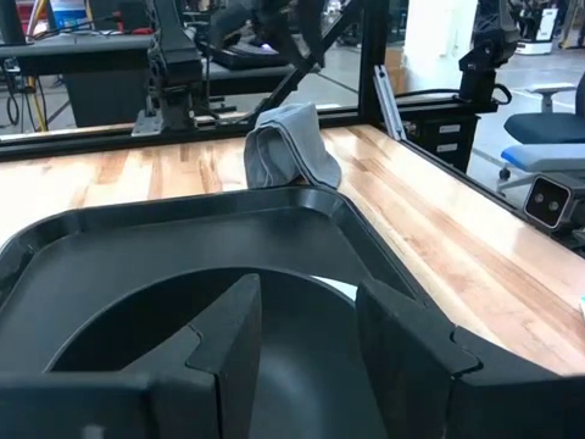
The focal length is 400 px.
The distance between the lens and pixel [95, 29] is 1132 millimeters.
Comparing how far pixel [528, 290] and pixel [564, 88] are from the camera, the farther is pixel [564, 88].
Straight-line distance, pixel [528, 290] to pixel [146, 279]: 333 millimeters.
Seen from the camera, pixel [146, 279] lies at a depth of 355 millimeters.
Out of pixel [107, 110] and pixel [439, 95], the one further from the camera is pixel [107, 110].
